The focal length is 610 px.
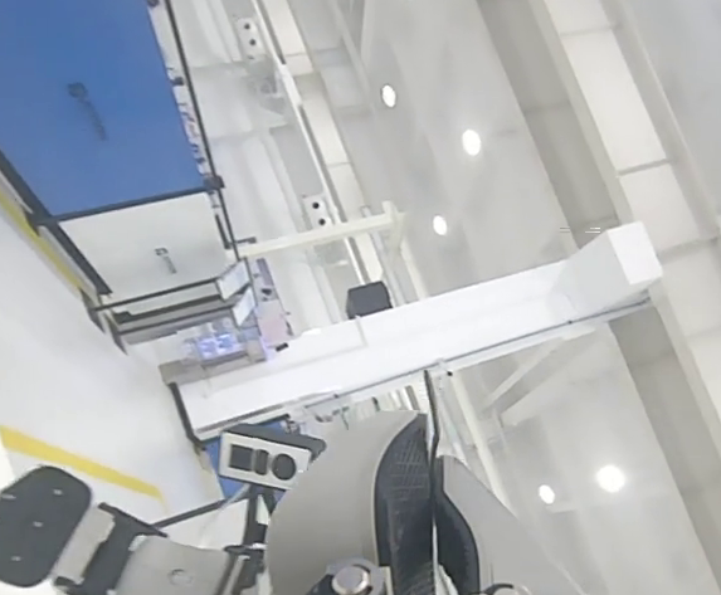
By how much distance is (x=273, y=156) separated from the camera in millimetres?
5447

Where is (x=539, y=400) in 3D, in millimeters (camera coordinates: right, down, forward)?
(1332, 746, 4107)

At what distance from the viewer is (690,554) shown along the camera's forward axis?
287.7cm

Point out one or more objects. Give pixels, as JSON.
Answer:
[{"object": "zip tie", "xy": [429, 399]}]

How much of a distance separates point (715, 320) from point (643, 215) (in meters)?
0.637

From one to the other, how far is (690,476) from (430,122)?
3257 millimetres

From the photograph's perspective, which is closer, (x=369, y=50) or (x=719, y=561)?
(x=719, y=561)

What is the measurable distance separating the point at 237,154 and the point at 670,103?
3413 millimetres

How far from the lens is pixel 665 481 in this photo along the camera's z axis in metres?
3.022

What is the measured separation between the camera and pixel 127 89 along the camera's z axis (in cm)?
308.9

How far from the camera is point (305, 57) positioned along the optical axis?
592.5 centimetres

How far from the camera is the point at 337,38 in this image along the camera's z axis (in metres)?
5.947

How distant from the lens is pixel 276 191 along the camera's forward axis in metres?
5.404

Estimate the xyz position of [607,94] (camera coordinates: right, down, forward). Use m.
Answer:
(1.295, -1.025, 3.223)

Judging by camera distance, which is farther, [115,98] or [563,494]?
[563,494]

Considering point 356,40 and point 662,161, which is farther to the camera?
point 356,40

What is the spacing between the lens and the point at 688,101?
9.908 feet

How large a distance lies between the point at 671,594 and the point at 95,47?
408.5 cm
